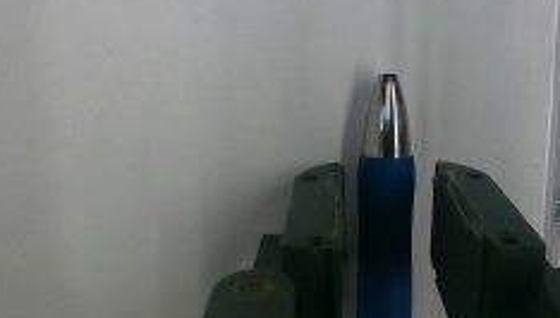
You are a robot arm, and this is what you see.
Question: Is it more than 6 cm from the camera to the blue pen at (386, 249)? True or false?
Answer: true

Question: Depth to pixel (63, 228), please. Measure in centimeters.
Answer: 10.1 cm

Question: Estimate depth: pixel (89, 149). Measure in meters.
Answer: 0.100 m

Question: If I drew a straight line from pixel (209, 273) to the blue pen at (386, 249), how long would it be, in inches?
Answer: 1.5 in

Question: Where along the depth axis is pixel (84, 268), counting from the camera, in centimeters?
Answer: 10.3 cm

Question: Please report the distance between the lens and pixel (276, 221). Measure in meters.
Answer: 0.109 m

